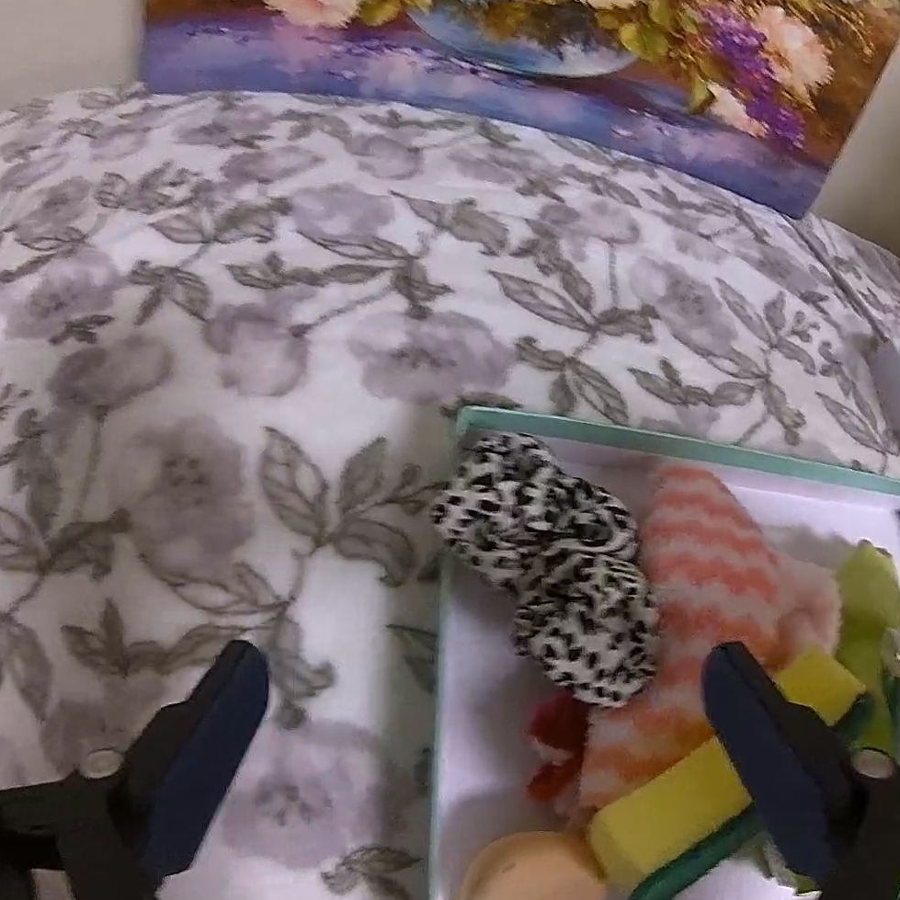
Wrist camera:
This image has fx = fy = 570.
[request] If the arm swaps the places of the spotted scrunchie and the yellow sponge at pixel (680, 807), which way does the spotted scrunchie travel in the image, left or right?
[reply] right
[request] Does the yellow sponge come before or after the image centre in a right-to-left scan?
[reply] before
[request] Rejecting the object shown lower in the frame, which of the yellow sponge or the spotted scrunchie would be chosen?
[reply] the spotted scrunchie
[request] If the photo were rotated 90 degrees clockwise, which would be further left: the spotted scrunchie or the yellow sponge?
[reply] the yellow sponge
